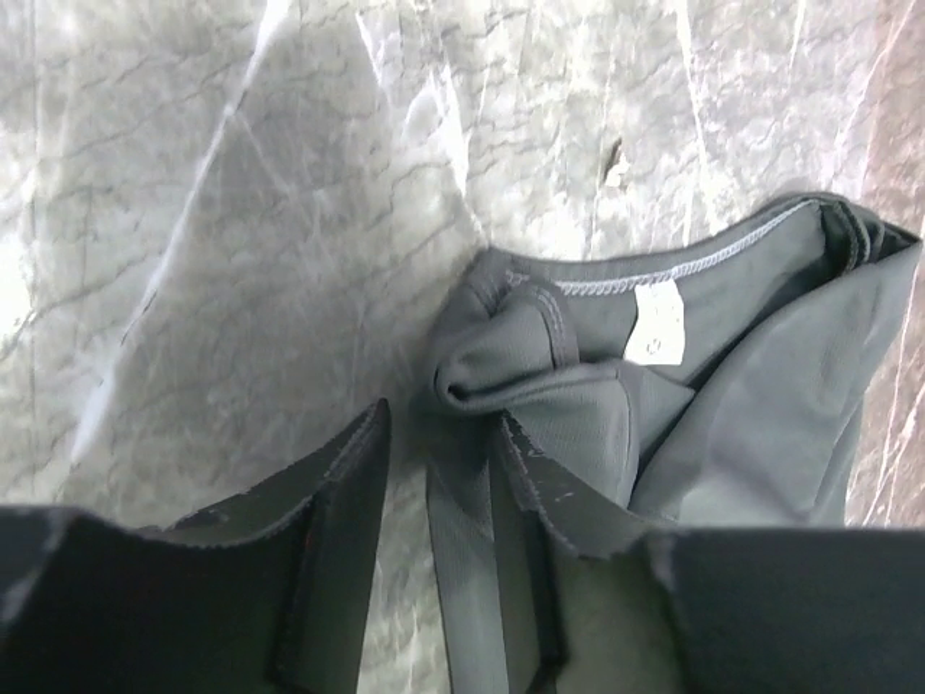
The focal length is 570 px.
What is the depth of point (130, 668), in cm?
3.7
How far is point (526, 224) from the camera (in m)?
0.17
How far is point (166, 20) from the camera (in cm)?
11.4
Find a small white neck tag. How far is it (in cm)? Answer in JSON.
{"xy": [656, 339], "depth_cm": 20.0}
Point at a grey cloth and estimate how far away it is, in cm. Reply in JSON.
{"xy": [737, 437], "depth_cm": 21.9}
